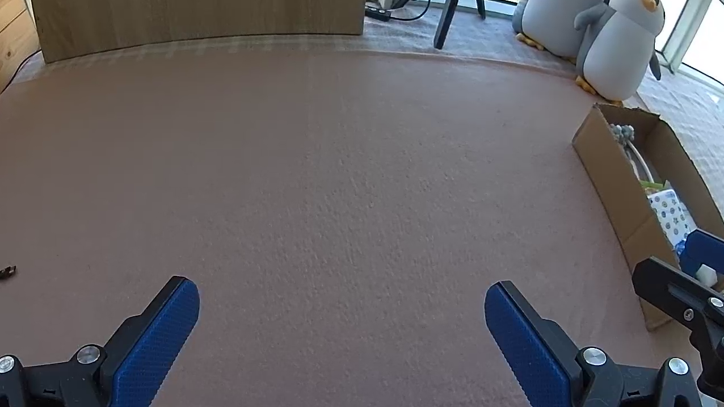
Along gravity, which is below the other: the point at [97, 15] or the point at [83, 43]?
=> The point at [83, 43].
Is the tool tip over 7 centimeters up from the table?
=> Yep.
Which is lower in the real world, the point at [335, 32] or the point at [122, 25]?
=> The point at [335, 32].
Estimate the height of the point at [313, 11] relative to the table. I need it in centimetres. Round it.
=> 3 centimeters.
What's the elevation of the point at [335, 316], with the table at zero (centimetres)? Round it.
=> 0 centimeters.
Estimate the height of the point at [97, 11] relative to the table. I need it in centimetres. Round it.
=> 7 centimeters.
